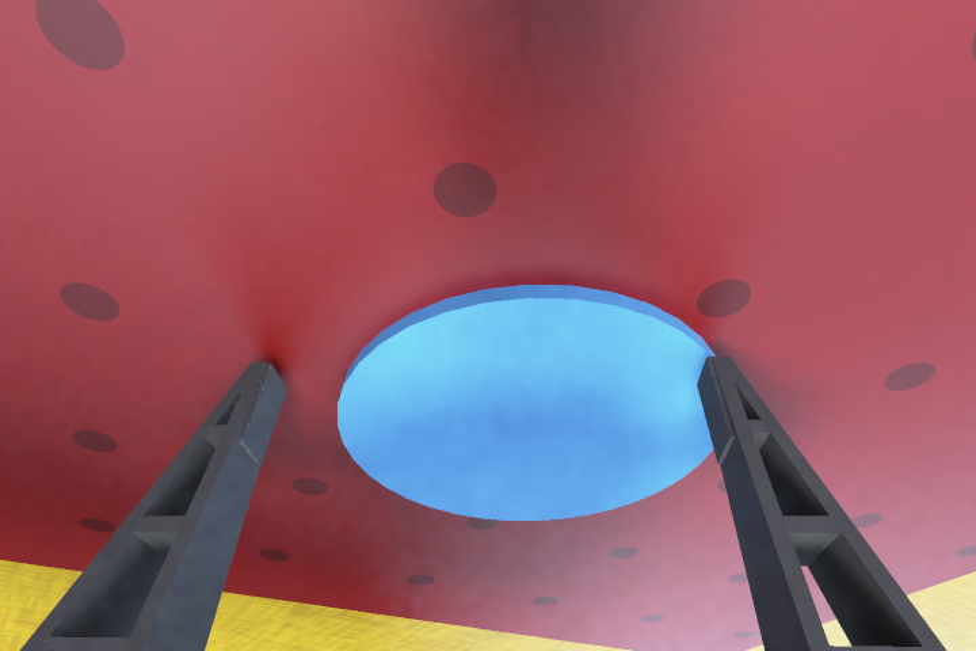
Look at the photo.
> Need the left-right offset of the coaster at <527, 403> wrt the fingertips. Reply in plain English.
0.010 m right.
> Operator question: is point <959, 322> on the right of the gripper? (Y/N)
Y
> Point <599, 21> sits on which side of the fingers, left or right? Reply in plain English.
Should be right.
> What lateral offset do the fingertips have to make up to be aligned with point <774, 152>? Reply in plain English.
Best guess: 0.049 m right.
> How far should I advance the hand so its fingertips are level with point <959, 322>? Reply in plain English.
0.007 m ahead.
